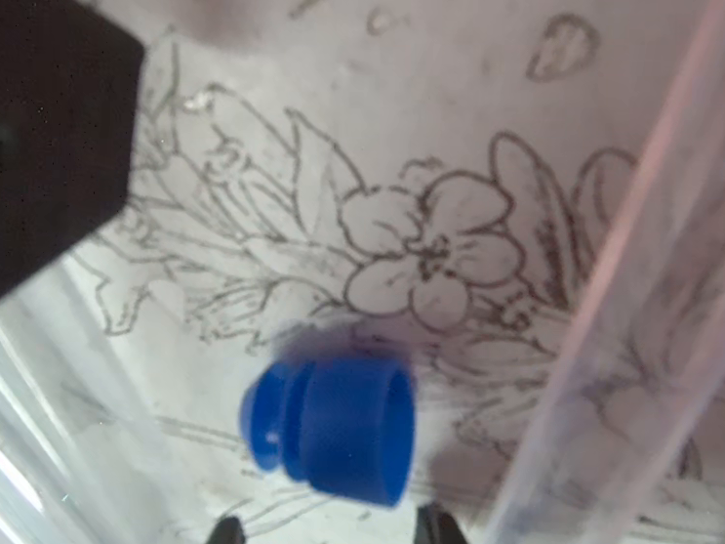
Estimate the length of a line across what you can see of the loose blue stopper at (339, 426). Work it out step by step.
Real size ≈ 2.3 cm
Endpoints: (240, 426), (415, 426)
Size in the image = 415 - 240 = 175 px
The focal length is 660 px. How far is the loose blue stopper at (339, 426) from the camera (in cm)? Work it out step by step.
Distance = focal length · real size / size in the image = 660 · 2.3 / 175 = 8.7 cm
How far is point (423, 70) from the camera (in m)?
0.065
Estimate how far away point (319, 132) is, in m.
0.071
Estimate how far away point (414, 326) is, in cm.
8.2
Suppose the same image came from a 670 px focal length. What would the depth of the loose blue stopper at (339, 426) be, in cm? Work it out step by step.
Distance = focal length · real size / size in the image = 670 · 2.3 / 175 = 8.8 cm
